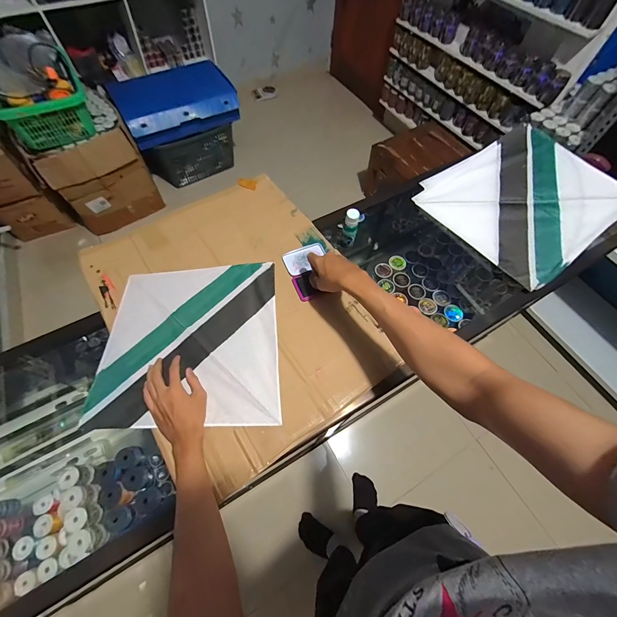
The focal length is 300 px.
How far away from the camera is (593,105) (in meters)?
1.103

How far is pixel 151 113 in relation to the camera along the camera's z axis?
5.258 feet

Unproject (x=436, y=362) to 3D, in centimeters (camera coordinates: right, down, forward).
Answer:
(17.3, 7.3, 40.2)

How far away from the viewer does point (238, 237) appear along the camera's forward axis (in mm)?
727

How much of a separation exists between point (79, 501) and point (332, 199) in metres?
2.026

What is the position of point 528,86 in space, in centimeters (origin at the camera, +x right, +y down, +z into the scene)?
(102.4, -103.1, 137.6)

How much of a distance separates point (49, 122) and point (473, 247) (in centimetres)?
185.5

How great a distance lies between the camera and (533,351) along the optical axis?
1.648 m

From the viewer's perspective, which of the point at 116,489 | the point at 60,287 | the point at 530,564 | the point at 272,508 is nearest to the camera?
the point at 530,564

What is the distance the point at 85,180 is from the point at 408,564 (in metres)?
2.061

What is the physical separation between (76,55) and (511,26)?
2.487 meters

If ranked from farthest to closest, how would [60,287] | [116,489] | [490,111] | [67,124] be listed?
[60,287] → [490,111] → [67,124] → [116,489]

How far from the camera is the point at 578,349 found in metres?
1.668

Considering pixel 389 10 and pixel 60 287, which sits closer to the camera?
pixel 389 10

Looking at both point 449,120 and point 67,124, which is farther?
point 449,120

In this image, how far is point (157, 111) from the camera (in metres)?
1.612

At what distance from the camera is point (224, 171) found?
221.5cm

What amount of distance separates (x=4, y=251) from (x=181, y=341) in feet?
6.447

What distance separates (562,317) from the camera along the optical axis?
167.2cm

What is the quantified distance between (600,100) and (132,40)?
2469 millimetres

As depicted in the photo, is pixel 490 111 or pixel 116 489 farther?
pixel 490 111

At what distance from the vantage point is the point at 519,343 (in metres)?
1.677

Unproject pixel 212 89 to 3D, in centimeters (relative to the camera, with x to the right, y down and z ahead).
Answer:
(-54.7, -124.7, 168.1)
